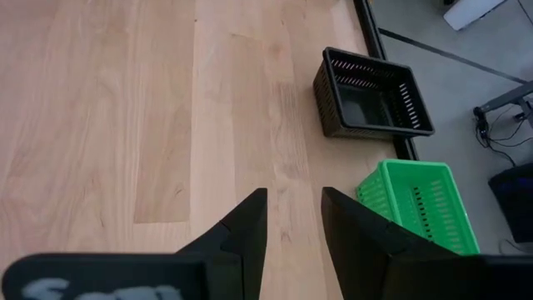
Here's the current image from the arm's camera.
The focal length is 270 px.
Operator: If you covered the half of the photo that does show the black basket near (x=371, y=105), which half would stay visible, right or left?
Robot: Left.
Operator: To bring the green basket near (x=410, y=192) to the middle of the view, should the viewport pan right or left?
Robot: Right.
